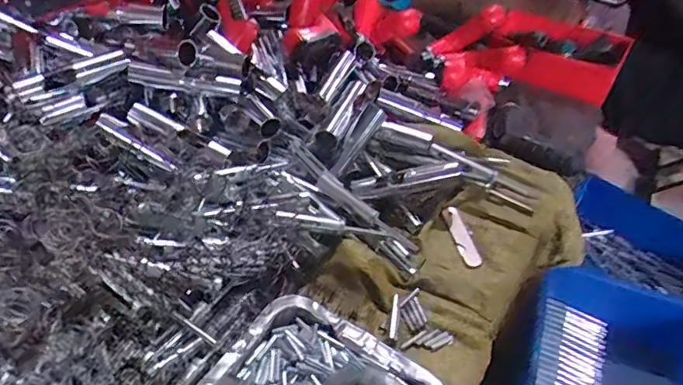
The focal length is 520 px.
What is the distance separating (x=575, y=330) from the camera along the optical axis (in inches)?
39.96

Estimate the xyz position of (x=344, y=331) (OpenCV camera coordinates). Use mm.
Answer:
(2, 127, 478)

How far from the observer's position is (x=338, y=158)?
62.2cm

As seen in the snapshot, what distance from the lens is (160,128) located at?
1.869ft

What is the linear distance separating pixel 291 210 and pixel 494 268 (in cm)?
22.6

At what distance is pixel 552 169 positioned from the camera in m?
0.700

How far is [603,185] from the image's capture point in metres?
1.464

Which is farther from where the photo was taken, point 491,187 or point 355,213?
point 491,187

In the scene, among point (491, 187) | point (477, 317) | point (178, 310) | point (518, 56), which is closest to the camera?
point (178, 310)

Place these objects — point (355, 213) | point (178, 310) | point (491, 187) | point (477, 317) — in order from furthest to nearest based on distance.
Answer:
point (491, 187) > point (355, 213) > point (477, 317) > point (178, 310)

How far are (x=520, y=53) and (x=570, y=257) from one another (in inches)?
12.49

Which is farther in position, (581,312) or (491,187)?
(581,312)

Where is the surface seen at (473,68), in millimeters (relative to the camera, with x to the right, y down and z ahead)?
(211, -198, 835)

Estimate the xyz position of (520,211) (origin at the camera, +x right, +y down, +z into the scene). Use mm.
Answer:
(215, 23, 628)

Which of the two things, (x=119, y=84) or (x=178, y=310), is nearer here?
(x=178, y=310)

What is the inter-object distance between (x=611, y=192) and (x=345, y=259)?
3.865 ft

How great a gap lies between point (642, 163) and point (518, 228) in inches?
51.37

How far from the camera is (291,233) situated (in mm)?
541

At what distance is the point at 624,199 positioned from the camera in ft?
4.672

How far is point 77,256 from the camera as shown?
18.11 inches

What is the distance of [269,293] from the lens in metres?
0.495

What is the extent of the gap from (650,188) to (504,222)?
1391mm

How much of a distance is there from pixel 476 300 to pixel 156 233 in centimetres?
32.3
